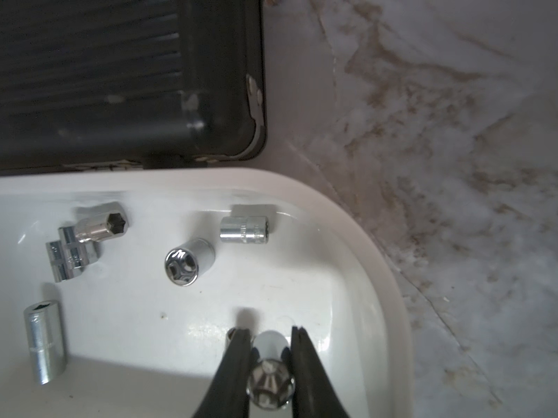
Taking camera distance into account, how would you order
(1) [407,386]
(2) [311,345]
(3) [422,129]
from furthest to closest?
(3) [422,129], (2) [311,345], (1) [407,386]

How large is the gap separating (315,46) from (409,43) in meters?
0.044

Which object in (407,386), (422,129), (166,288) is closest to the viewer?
(407,386)

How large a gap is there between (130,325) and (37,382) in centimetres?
7.6

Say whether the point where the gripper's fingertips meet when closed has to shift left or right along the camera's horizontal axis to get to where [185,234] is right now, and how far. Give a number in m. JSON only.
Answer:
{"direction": "left", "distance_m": 0.054}

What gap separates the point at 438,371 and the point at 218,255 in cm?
13.4

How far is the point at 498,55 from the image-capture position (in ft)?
0.359

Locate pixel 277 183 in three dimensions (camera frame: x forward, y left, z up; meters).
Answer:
(0.064, 0.001, 0.006)

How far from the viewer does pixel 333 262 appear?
0.127 meters

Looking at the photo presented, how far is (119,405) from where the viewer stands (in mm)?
161

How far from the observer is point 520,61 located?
0.108 metres

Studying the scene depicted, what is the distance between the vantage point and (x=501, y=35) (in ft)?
0.356

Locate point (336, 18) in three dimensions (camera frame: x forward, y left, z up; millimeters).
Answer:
(118, -28, 89)

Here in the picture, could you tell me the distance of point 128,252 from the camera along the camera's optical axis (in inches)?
5.81

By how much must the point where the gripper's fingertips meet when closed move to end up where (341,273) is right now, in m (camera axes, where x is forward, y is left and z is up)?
(0.031, -0.036, 0.018)

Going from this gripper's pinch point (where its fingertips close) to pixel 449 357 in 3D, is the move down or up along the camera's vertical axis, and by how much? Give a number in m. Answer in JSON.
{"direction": "down", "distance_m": 0.023}

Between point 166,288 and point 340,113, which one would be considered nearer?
point 340,113

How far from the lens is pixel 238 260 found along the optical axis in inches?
5.38

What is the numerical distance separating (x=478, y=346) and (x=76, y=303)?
24.6 cm

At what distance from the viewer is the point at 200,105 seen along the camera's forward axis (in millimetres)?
68

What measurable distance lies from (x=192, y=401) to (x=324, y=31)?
219 millimetres

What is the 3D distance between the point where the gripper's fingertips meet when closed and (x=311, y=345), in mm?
18

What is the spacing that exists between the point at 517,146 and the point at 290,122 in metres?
0.106

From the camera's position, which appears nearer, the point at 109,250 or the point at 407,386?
the point at 407,386

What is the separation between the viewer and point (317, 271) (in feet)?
0.426

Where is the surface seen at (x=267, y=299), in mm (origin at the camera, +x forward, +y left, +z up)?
(137, 7, -49)
